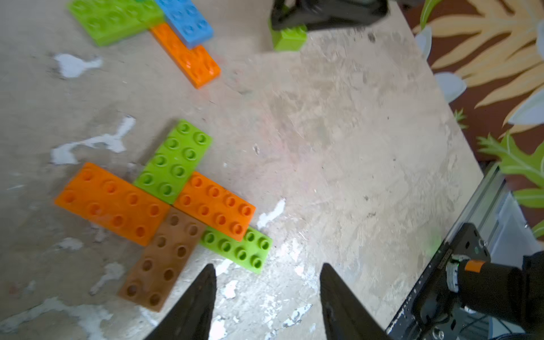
[request] Quick one: is the blue brick seen at (186, 20) leftward of the tool tip?
(1) Yes
(2) No
[reply] (1) Yes
[request] I'd like the distance from the camera to the blue brick seen at (186, 20).
(1) 4.6 centimeters
(2) 9.3 centimeters
(3) 18.7 centimeters
[reply] (3) 18.7 centimeters
[request] Quick one: in the hand's frame, is the blue brick seen at (186, 20) up or down from the tool line, and how far?
(1) up: 12.4 centimeters
(2) down: 12.4 centimeters
[reply] (1) up: 12.4 centimeters
